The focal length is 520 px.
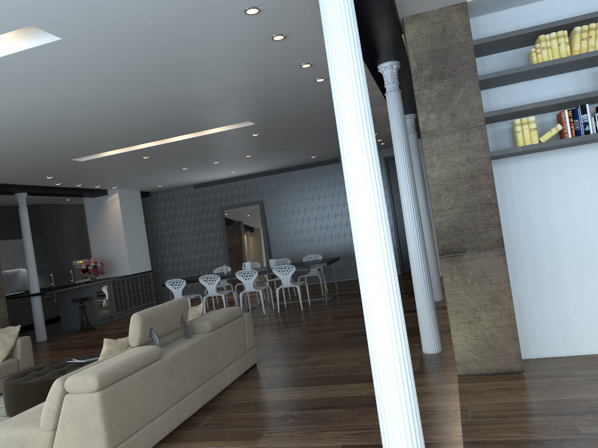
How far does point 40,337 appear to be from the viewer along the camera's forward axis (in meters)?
9.96

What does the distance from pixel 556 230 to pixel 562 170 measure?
0.51 metres

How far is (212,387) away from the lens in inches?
178

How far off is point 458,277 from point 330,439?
1679 mm

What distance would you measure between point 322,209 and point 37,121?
7946 millimetres

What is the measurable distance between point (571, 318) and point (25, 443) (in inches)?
166

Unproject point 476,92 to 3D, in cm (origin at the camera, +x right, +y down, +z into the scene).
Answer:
(141, -105, 413)

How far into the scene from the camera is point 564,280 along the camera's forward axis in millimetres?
4367

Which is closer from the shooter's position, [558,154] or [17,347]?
[558,154]

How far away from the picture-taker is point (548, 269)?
14.4ft

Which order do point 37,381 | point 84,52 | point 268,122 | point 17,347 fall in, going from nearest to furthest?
point 84,52
point 37,381
point 17,347
point 268,122

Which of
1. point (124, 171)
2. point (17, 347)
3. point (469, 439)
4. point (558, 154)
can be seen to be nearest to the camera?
point (469, 439)

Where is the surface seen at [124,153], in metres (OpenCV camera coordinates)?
(-2.76, -1.11, 8.20)

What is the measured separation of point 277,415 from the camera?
3.99 metres

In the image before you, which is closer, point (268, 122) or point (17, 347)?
point (17, 347)

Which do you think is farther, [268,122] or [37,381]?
[268,122]

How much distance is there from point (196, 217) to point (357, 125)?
39.0 feet

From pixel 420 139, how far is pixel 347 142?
8871mm

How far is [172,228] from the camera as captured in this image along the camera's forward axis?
1396 cm

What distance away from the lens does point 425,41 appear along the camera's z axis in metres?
4.23

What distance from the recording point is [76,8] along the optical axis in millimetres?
3296

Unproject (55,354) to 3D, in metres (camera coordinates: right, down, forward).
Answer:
(-3.86, 2.08, 8.22)

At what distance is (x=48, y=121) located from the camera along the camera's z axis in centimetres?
576
